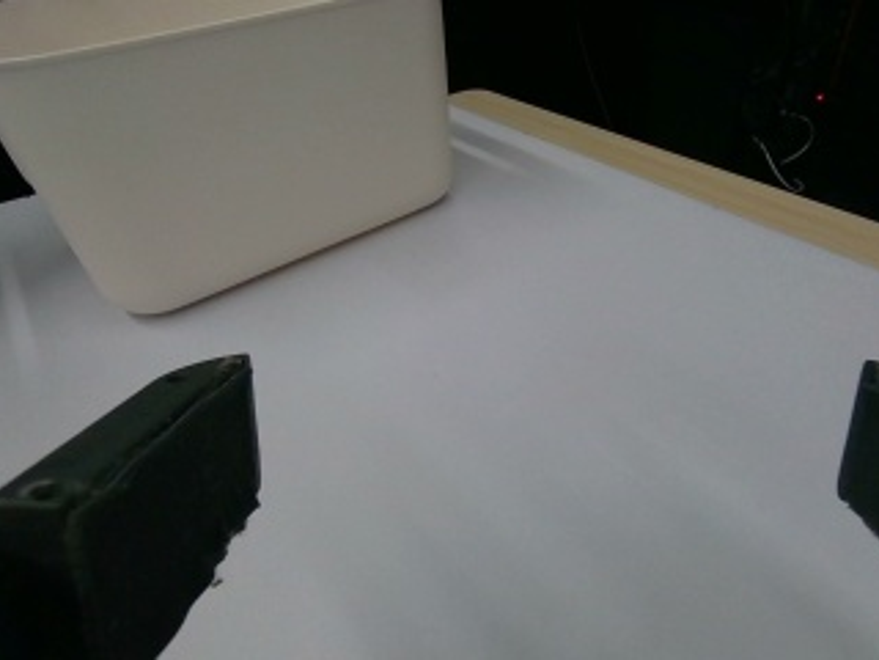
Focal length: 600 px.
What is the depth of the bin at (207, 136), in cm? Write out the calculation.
True span ≈ 24.5 cm
Edges: (9, 156), (449, 156)
Apparent span = 449 - 9 = 440 px
Depth = focal length × true span / apparent span = 600 × 24.5 / 440 = 33.4 cm
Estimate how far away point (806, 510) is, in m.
0.233
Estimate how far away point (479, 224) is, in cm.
41.8
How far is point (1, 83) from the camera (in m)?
0.255
